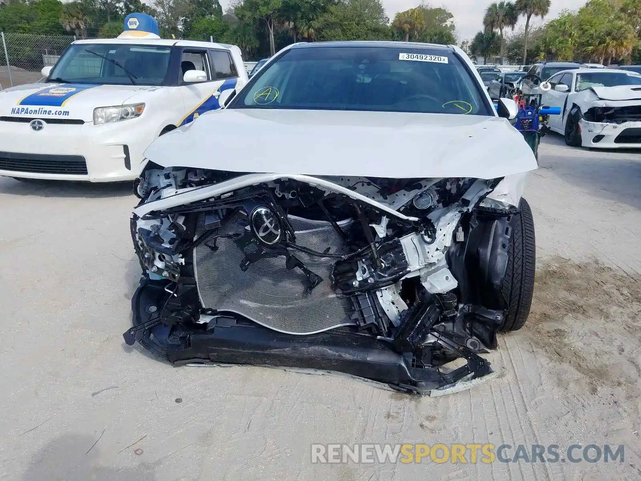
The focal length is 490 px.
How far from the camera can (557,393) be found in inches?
103

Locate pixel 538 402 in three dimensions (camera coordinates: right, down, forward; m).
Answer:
(1.12, 0.83, 2.54)

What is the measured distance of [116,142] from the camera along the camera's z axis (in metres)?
5.53

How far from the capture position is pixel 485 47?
2098 inches

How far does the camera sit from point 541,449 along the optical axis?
2238 millimetres

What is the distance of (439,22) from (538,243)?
68265 mm

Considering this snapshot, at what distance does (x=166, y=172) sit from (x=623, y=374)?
279 cm

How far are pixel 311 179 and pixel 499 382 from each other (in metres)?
1.54

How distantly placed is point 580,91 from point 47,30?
3371cm

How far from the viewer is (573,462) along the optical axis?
7.12ft

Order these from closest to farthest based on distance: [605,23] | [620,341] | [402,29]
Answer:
[620,341], [605,23], [402,29]

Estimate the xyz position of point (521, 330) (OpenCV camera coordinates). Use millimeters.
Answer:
(1294, 580, 3191)

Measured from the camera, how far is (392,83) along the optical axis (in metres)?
3.43

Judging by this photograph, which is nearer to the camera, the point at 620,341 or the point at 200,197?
the point at 200,197

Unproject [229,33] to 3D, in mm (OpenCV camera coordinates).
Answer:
(-7988, -18252, 43531)

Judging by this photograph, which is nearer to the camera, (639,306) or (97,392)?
(97,392)

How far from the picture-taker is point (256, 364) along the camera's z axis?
8.58 ft

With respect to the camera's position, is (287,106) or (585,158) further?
(585,158)

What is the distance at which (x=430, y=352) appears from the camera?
8.46ft

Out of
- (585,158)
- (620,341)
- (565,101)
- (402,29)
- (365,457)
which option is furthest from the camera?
(402,29)

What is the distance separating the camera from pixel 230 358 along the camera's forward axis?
2.60 m

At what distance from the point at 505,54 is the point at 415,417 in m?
57.4

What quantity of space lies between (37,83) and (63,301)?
419 cm
